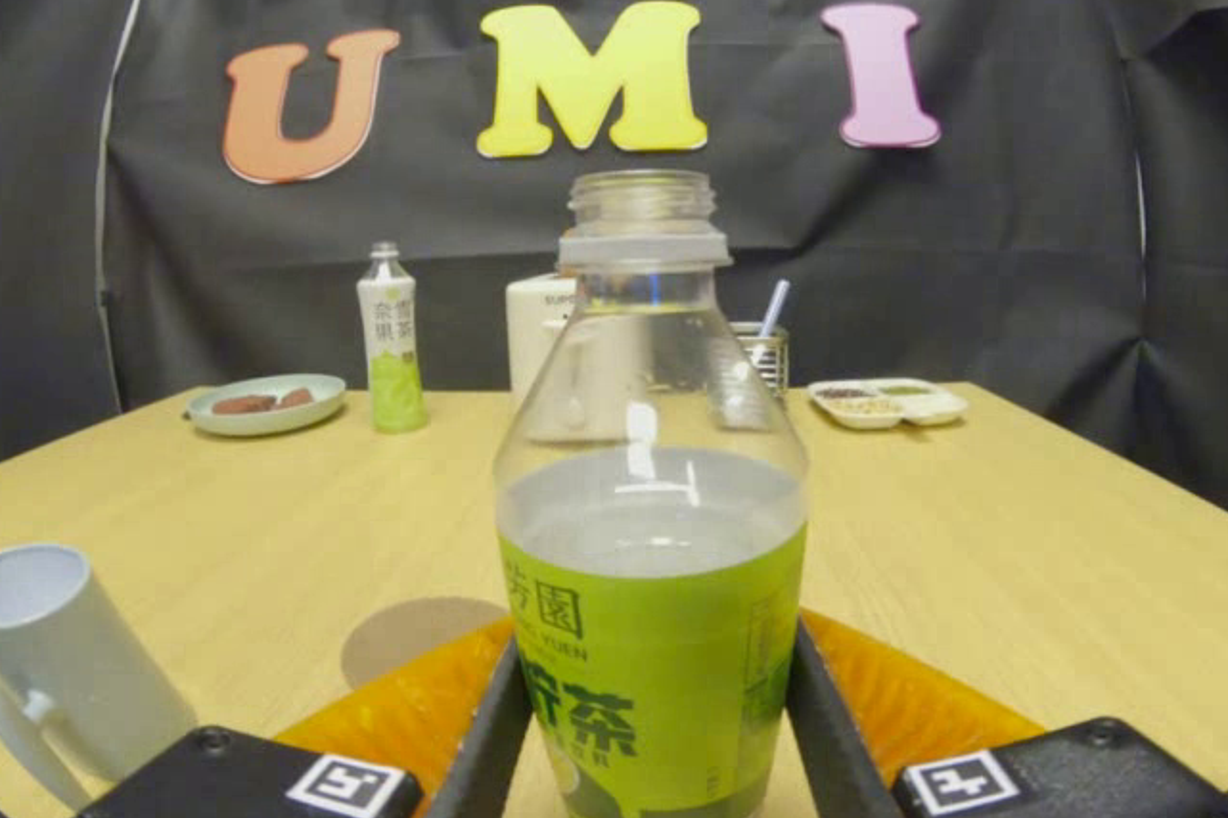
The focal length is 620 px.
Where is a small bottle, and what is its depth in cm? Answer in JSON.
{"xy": [650, 470], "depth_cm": 10.3}
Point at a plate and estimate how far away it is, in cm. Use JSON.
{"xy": [240, 426], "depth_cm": 54.6}
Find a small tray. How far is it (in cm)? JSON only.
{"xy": [870, 403], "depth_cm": 57.7}
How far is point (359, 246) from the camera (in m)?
0.792
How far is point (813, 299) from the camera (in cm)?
81.6
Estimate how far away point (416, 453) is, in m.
0.518
